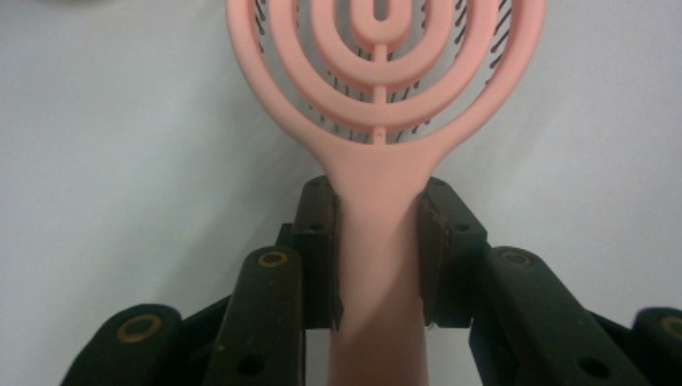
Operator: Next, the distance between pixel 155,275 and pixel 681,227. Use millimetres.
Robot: 195 mm
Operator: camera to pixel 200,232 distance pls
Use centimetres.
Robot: 13.5 cm
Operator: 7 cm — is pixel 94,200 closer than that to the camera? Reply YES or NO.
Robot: NO
